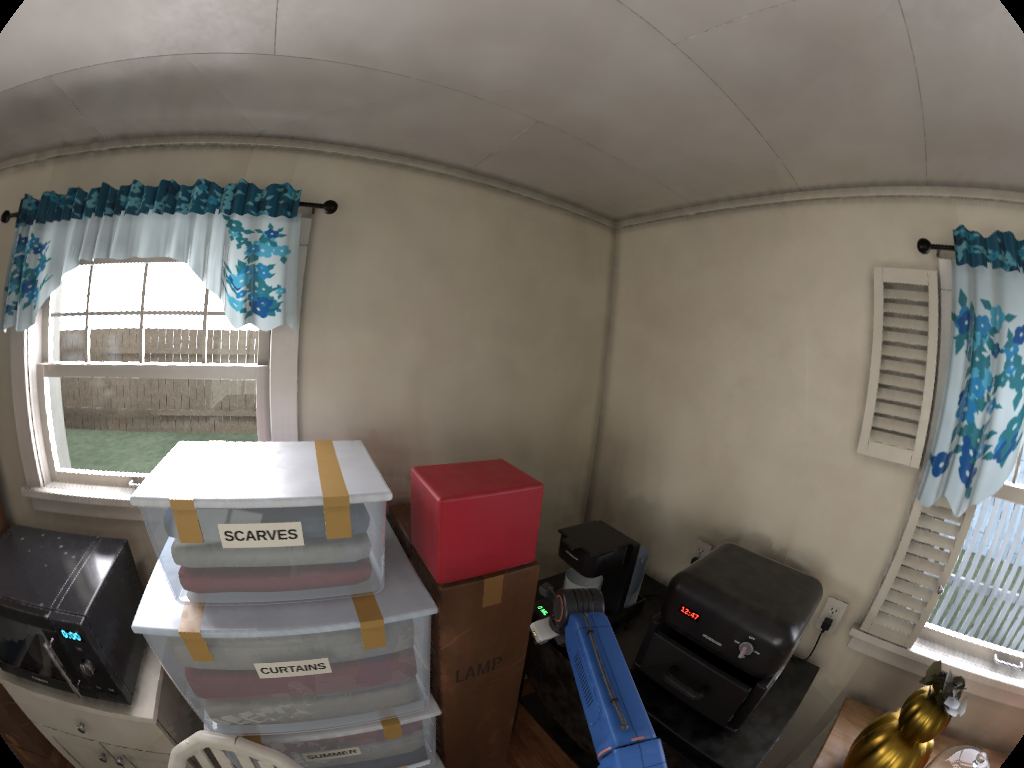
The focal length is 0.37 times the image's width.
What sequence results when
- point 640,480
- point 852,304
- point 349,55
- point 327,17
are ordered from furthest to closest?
point 640,480 > point 852,304 > point 349,55 > point 327,17

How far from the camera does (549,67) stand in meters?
0.536

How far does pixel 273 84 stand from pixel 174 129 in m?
0.402

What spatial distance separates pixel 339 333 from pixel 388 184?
0.467m

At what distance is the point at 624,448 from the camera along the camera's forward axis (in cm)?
142.1

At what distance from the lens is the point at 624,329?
1.430m

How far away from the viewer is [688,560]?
1.123 m

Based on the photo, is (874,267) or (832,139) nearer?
(832,139)

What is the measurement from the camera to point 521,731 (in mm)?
1236

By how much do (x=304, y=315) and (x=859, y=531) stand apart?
163.3 cm

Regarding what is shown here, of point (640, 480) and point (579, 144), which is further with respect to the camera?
point (640, 480)

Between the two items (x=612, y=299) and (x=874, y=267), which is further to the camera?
(x=612, y=299)

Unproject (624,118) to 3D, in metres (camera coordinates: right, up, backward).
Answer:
(0.258, 0.608, -0.681)

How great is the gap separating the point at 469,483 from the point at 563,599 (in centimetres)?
31.9

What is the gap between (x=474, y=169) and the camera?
3.469ft

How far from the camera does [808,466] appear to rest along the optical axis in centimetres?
80.1

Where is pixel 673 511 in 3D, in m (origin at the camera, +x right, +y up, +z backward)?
(0.578, -0.456, -1.202)

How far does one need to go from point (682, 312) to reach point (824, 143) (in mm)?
755

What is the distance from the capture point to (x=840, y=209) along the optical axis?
0.677 metres

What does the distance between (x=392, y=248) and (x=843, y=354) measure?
1.308 meters

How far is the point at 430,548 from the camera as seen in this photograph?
29.72 inches

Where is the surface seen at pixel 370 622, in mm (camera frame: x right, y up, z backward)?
(-270, -456, -579)

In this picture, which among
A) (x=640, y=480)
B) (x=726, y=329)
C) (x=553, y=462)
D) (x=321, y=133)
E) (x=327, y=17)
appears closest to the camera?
(x=327, y=17)
